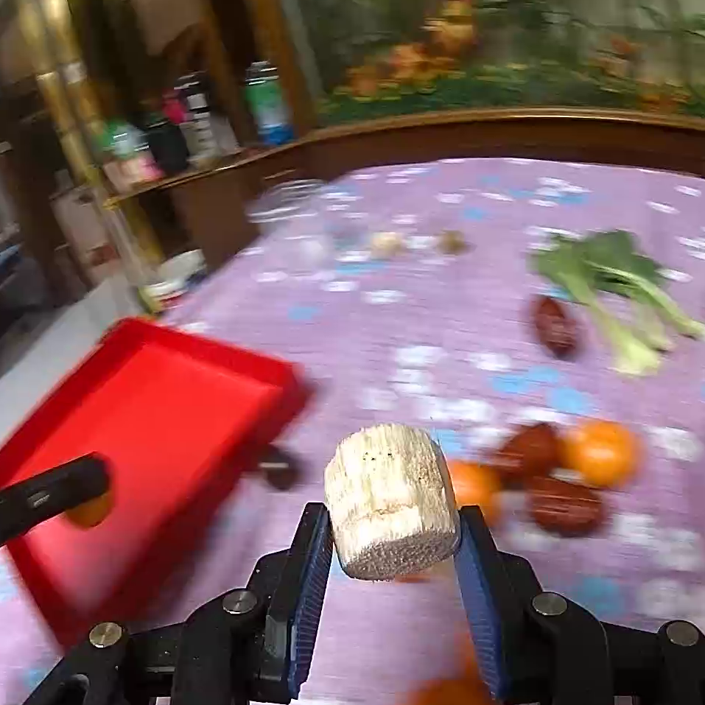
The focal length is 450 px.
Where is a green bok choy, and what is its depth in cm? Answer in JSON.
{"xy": [616, 292], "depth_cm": 32.9}
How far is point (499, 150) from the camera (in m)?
1.148
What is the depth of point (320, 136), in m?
1.311
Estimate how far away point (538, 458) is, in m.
0.216
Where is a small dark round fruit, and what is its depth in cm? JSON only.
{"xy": [277, 469], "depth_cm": 25.9}
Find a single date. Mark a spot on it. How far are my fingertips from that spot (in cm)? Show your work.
Where the fingertips would meet: at (391, 523), depth ≈ 12.9 cm
Single date: at (556, 328), depth ≈ 28.7 cm
Forward = object depth - fingertip depth = 28.7 - 12.9 = 15.8 cm
Right of the fingertips ≈ 11.2 cm
Down from the fingertips ≈ -8.4 cm
Distance = √(forward² + right² + down²) = √(15.8² + 11.2² + (-8.4)²) = 21.1 cm
